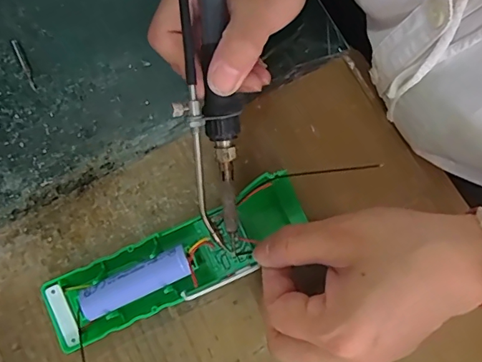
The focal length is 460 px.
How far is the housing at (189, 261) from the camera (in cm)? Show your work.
Endpoints: (53, 326), (300, 201)
Actual size ≈ 16.0 cm
Size in pixels = √((300 - 53)² + (326 - 201)²) = 277 px
Distance from the camera = focal length × actual size / size in pixels = 460 × 16.0 / 277 = 26.6 cm
